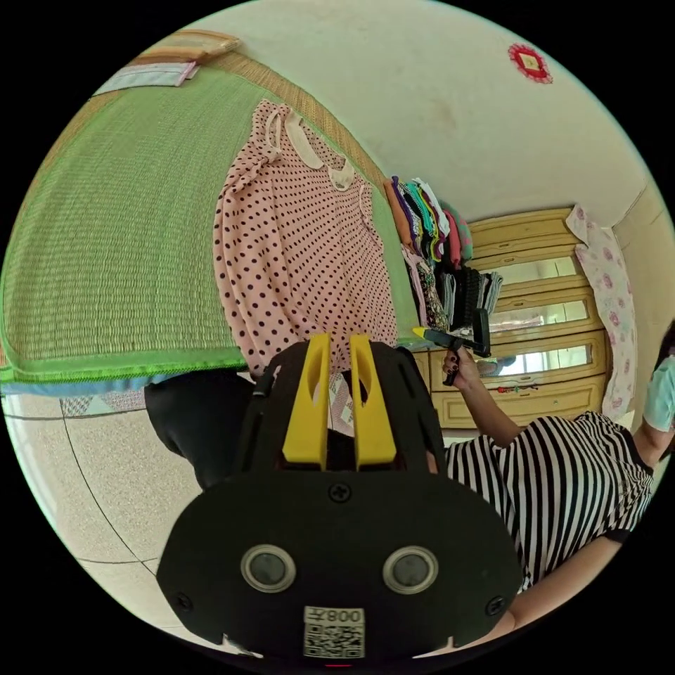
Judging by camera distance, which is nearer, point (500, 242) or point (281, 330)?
point (281, 330)

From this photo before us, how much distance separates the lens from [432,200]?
1.099 m

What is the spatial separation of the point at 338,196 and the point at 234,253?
579 mm

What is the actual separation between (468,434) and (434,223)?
2.477 m

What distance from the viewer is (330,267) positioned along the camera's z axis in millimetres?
533

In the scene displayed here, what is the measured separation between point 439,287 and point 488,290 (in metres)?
0.513

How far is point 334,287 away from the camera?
53.2 cm

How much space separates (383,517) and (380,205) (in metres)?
1.364

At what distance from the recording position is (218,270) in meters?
0.285

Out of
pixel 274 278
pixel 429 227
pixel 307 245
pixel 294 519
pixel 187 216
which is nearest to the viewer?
pixel 294 519

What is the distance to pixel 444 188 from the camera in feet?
4.738

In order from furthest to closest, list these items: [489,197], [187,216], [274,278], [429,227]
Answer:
[489,197], [429,227], [274,278], [187,216]

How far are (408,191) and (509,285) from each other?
1700 millimetres

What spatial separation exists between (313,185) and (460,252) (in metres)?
1.757

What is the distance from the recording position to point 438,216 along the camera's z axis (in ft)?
3.639

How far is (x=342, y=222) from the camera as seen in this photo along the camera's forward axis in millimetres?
637

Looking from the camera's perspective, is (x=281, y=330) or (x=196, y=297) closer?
(x=196, y=297)

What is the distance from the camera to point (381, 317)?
0.746 meters

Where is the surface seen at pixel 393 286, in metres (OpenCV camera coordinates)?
(0.274, -0.289, 0.961)

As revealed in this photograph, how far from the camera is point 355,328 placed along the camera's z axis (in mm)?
564

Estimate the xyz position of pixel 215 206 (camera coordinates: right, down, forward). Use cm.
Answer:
(-24.2, -26.8, 28.6)

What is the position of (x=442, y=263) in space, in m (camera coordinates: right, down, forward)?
(1.011, -0.785, 1.699)

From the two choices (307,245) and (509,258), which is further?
(509,258)
